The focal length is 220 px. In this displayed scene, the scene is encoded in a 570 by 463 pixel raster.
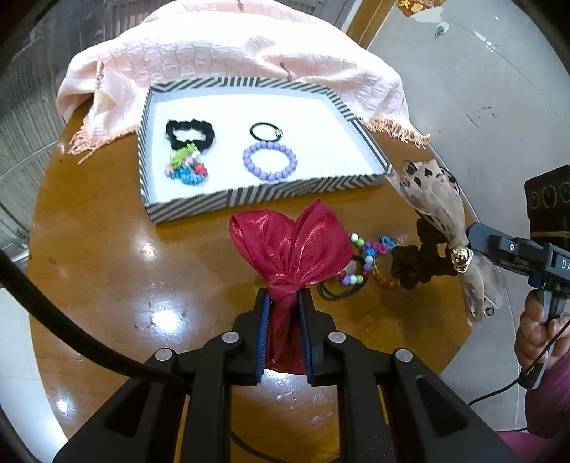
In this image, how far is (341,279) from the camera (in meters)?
0.22

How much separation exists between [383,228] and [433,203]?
0.18 m

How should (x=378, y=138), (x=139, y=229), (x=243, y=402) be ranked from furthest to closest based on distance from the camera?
(x=378, y=138) → (x=139, y=229) → (x=243, y=402)

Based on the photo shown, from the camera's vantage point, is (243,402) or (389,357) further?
(243,402)

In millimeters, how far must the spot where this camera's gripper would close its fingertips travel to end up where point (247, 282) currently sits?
75

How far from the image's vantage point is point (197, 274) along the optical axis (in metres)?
0.19

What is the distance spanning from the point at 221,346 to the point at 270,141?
0.27m

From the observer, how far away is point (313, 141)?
307 mm

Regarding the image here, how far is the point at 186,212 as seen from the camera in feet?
0.63

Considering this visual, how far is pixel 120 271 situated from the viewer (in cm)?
16.2

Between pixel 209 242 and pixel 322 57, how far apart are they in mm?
391

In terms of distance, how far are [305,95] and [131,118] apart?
0.31 meters

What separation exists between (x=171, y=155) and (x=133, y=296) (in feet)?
0.54

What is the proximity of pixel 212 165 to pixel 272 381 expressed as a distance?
0.24 meters

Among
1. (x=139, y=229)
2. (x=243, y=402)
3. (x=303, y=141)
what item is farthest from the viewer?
(x=303, y=141)

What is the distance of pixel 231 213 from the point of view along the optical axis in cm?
22.2

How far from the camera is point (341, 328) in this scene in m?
0.20

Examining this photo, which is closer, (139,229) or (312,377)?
(312,377)

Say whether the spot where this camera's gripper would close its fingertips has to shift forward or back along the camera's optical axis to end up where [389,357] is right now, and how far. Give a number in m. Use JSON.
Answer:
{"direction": "back", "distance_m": 0.063}

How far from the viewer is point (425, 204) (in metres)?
0.11

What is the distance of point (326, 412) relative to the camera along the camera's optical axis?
0.527 ft

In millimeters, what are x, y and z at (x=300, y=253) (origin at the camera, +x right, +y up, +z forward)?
(9, -8, 124)

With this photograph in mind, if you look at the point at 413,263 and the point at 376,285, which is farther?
the point at 376,285

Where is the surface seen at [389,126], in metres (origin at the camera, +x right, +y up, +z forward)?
(0.245, 0.266, 0.427)

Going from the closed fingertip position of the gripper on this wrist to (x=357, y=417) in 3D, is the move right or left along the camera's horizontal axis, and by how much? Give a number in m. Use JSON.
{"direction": "right", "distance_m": 0.020}

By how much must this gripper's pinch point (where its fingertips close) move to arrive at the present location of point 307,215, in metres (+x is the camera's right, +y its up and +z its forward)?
(0.014, 0.049, 0.005)

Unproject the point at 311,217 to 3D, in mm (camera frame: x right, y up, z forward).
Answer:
(16, 13, 134)
